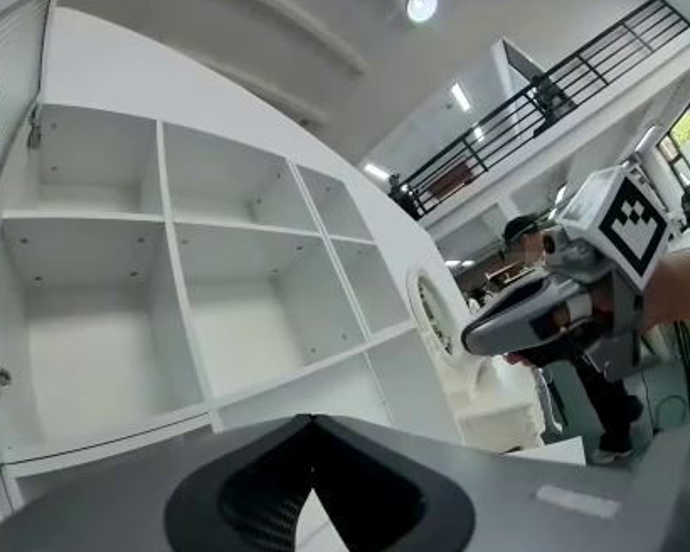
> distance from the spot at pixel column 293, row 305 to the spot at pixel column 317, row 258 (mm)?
167 millimetres
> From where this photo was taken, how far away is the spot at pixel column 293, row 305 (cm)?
74.0 centimetres
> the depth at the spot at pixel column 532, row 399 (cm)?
91.5 centimetres
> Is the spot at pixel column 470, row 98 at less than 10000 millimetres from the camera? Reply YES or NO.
YES
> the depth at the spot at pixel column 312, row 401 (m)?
0.672 metres
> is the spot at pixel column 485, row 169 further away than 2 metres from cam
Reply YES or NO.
YES
